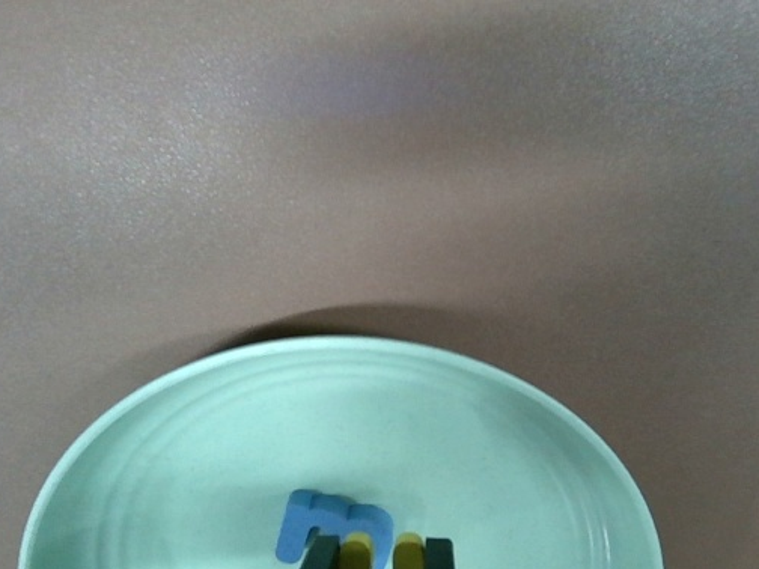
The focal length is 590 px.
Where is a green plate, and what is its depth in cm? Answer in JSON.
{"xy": [157, 518], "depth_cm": 19.1}
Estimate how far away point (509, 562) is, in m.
0.20
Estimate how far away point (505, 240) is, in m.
0.17
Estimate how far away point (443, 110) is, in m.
0.15
